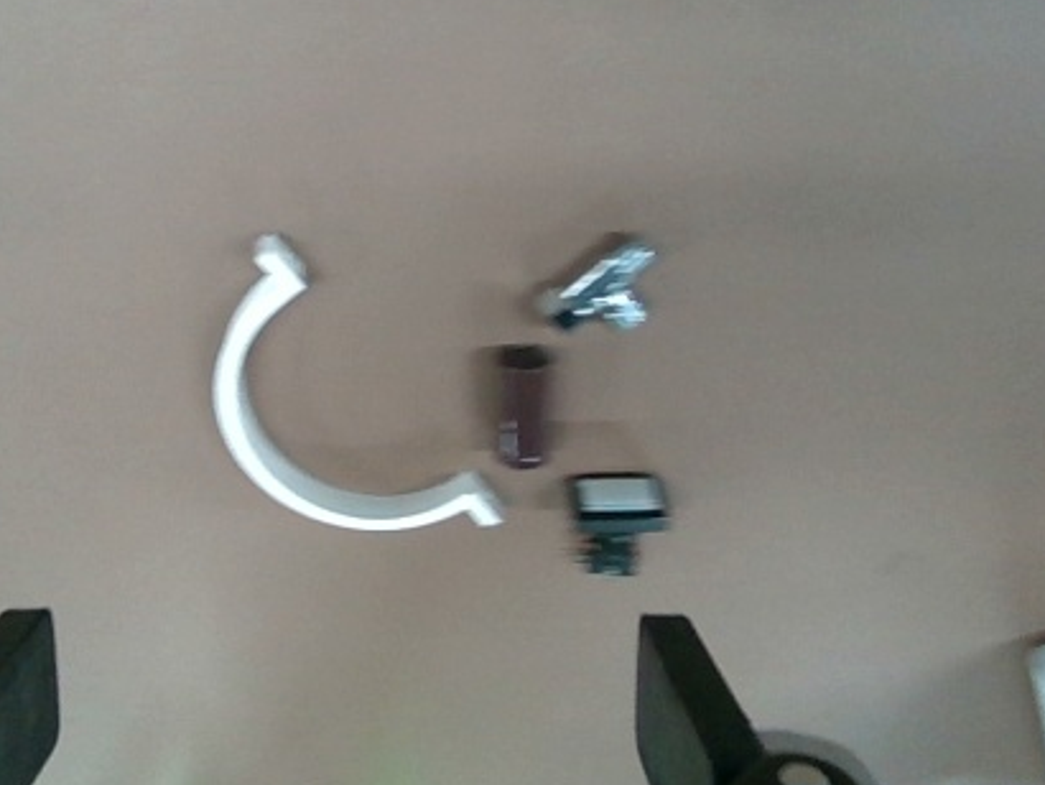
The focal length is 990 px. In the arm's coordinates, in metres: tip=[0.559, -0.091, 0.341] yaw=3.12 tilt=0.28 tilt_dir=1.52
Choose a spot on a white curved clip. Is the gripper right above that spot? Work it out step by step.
White curved clip: at (460, 495)
Where the gripper would land: (390, 171)
Offset right in the picture ≈ 0.033 m
Offset up in the picture ≈ -0.179 m
Picture right, in the arm's axes = (cos(yaw), sin(yaw)) = (cos(3.12), sin(3.12)) = (-1.000, 0.022)
Picture up, in the arm's axes = (-sin(yaw), cos(yaw)) = (-0.022, -1.000)
Move = offset right * picture right + offset up * picture up = 0.033 * (-1.000, 0.022) + (-0.179) * (-0.022, -1.000) = (-0.029, 0.180) m
Goal = tip + move = (0.559, -0.091) + (-0.029, 0.180) = (0.530, 0.089) m
Length of the move = sqrt((-0.029)^2 + 0.180^2) = 0.182 m
Lined up (within 0.02 m)? 0.182 >= 0.02, so no
